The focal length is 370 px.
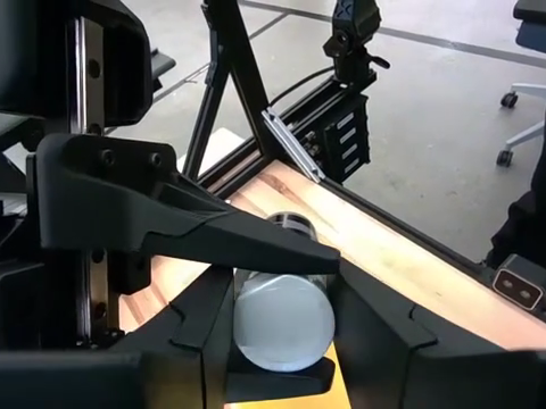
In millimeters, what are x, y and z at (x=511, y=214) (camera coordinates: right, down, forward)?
(624, 26, 1005)

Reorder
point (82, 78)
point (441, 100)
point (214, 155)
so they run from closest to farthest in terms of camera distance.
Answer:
point (82, 78) → point (214, 155) → point (441, 100)

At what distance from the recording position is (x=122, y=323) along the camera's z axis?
54.8 cm

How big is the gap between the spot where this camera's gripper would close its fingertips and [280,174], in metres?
0.571

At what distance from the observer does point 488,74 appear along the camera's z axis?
2043 mm

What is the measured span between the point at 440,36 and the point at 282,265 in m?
2.755

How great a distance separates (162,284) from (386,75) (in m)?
2.107

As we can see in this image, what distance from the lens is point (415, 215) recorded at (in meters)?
1.563

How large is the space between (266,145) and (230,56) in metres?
0.184

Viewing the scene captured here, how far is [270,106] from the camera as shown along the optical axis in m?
0.645

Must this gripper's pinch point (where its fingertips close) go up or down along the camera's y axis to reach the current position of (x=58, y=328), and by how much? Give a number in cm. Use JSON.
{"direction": "down", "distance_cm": 2.1}

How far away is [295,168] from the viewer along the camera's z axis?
67.6 centimetres

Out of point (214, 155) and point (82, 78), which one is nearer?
point (82, 78)

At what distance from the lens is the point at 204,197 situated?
122 millimetres

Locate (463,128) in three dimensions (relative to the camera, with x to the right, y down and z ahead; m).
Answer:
(0.908, -0.361, 1.822)

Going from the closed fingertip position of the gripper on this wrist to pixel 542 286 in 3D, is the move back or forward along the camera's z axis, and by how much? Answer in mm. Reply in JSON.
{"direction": "forward", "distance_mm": 281}

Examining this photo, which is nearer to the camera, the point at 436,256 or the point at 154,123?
the point at 436,256

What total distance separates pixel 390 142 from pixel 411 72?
2.068 ft

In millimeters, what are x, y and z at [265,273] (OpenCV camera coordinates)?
(-2, 18, 97)

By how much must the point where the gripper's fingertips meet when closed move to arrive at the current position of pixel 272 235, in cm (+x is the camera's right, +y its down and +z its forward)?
(-0.3, -1.2, -1.3)

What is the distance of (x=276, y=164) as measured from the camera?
69.7cm

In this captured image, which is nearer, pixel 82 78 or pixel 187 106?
pixel 82 78

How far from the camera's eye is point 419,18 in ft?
8.572

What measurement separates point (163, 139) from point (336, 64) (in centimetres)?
197.5

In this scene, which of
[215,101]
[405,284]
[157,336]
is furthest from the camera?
[215,101]

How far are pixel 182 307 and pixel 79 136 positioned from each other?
0.188 ft

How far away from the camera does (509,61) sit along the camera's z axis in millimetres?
2074
